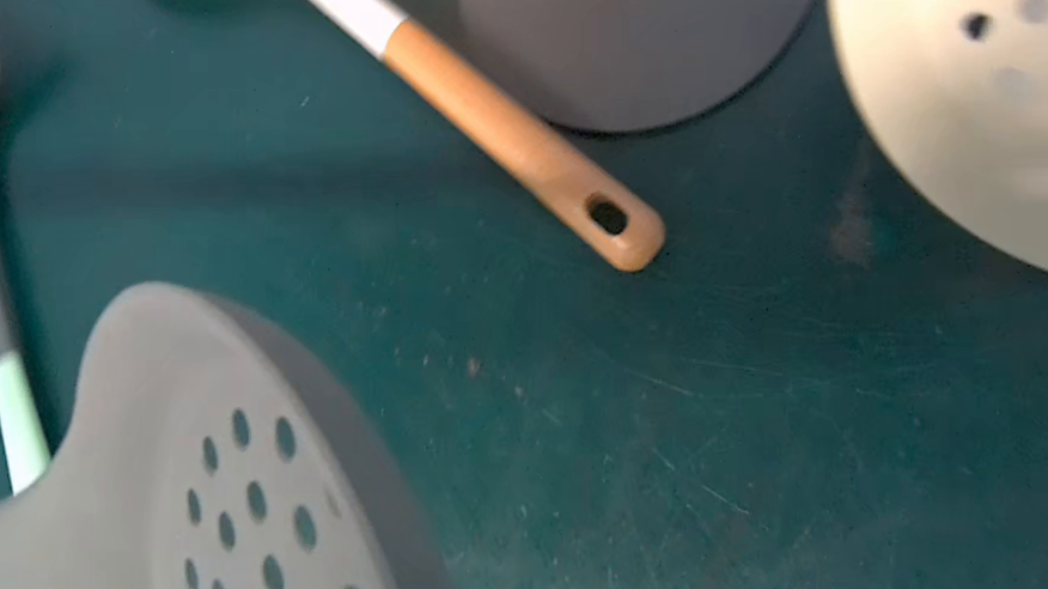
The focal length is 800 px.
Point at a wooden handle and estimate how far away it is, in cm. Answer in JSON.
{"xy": [570, 183], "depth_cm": 28.1}
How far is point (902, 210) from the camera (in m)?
0.26
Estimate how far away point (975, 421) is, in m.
0.24
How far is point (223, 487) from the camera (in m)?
0.14
